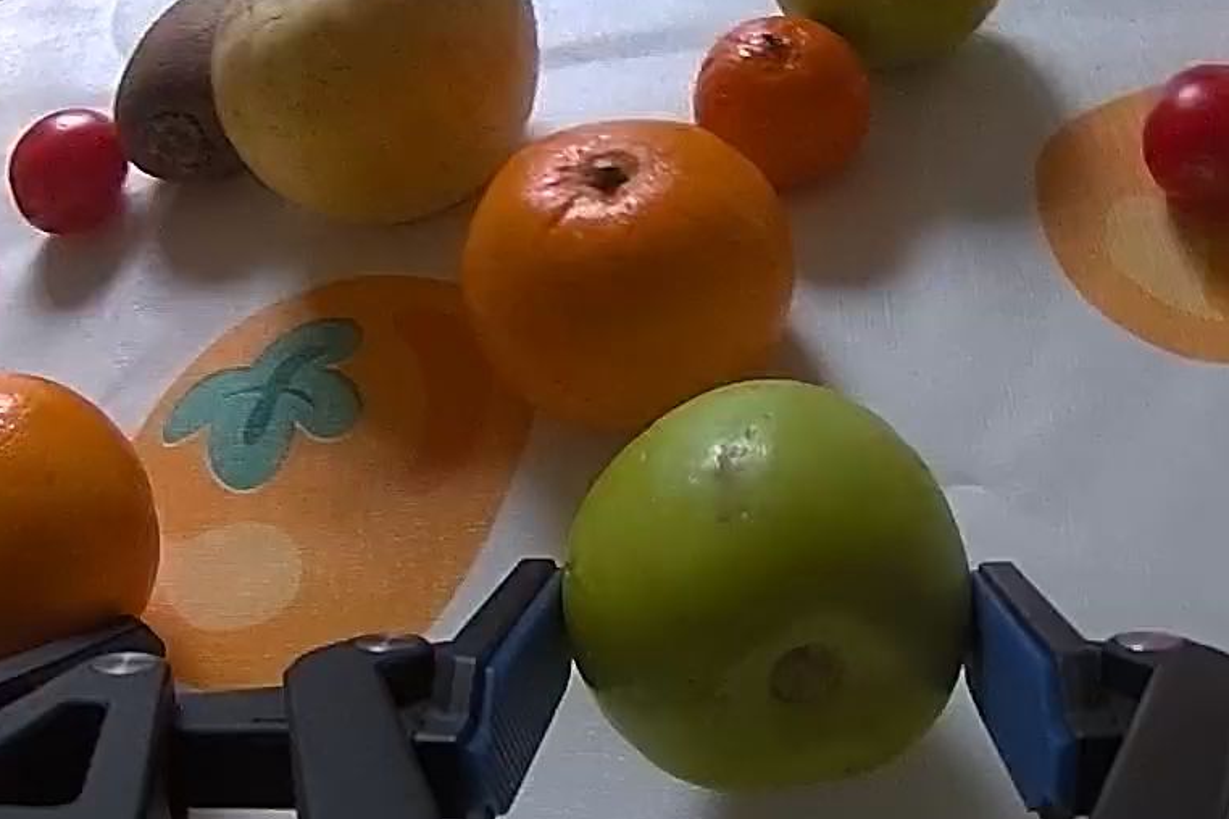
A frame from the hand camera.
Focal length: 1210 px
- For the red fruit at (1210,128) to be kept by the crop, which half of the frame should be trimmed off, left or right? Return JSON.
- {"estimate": "left"}
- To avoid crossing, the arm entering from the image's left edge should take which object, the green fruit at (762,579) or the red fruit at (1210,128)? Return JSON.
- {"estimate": "the green fruit"}
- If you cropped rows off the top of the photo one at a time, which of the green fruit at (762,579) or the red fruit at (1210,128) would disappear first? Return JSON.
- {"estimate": "the red fruit"}
